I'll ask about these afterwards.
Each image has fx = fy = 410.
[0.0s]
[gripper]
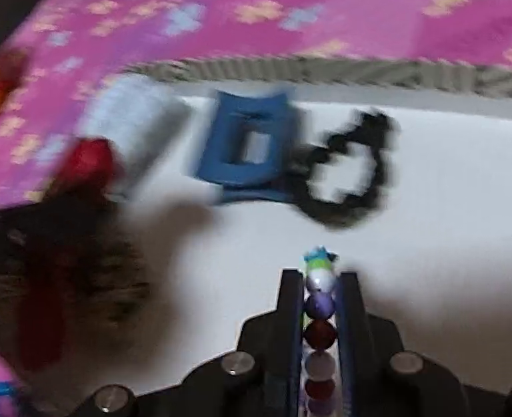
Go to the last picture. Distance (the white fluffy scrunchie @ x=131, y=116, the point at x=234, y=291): 132 mm
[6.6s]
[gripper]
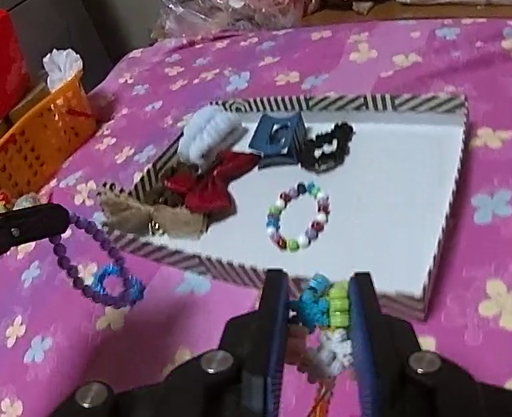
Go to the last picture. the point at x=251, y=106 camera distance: 498 mm
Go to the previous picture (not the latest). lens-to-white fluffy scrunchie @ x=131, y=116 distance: 252 mm
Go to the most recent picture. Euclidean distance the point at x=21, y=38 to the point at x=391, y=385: 1538 mm
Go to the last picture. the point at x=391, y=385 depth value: 74 mm
